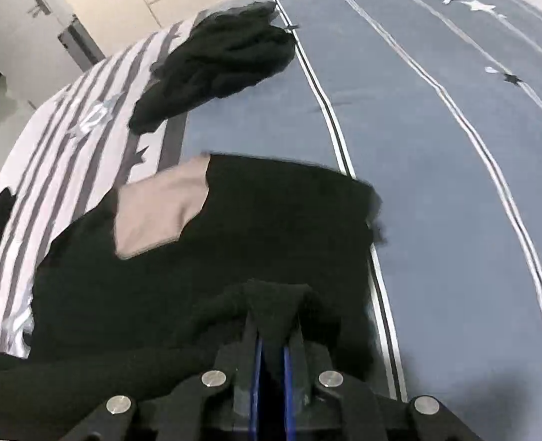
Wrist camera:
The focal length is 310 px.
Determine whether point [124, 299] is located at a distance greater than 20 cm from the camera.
yes

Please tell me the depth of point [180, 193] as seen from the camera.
The range from the camera to point [180, 193] is 41.9 cm.

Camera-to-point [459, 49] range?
The distance between the lens and point [459, 49] is 43.0 cm.

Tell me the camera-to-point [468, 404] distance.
The estimated depth of point [468, 404] from the camera is 19.3 cm.

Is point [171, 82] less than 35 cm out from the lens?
no

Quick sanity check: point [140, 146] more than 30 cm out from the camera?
yes

